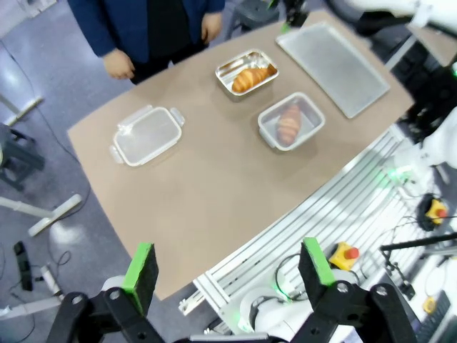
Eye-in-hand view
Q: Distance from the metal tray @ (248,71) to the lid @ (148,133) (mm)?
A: 362
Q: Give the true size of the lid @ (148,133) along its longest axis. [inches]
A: 8.9
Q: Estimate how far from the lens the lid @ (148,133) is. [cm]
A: 73.2
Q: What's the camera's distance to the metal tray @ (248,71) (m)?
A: 0.771
